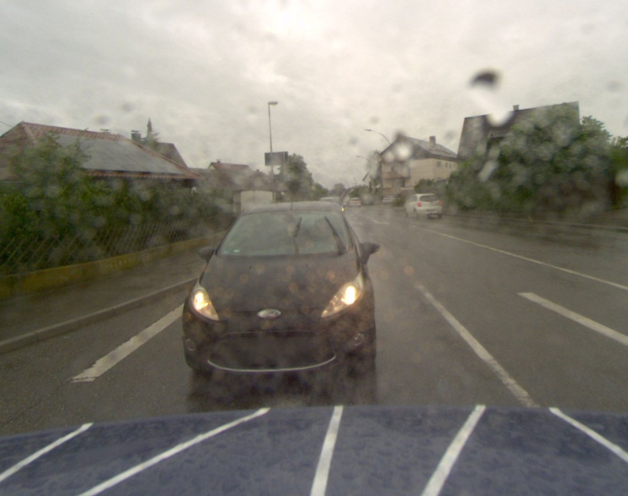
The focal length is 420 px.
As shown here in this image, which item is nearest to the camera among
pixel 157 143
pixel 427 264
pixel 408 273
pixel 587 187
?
pixel 408 273

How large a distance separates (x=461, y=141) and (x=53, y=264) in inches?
1485

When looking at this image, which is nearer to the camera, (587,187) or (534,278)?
(534,278)

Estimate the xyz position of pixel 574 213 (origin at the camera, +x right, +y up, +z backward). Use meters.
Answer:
(12.62, 1.67, -19.38)

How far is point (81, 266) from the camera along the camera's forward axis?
8179 millimetres

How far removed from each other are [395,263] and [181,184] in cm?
1362

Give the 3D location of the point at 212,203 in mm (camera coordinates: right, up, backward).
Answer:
(-3515, 1644, -14997)

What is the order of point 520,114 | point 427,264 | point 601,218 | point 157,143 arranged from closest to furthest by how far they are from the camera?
point 427,264 → point 601,218 → point 520,114 → point 157,143

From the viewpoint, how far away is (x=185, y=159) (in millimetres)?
54703

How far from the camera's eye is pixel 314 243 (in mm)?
5154

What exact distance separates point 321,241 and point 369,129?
161 feet

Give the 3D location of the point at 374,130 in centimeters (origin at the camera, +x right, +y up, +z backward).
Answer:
(783, 1497, -5137)

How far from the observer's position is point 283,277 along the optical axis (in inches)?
158

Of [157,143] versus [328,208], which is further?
[157,143]

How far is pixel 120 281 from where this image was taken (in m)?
8.97

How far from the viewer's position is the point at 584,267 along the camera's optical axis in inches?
333

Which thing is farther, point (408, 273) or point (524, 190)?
point (524, 190)

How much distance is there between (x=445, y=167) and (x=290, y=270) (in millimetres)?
69836

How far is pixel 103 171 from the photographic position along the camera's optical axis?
55.2 ft

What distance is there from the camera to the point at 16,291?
7.11 metres

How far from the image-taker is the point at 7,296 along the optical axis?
7000 mm

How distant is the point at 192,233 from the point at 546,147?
647 inches

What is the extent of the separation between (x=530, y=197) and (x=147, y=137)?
38.2 meters
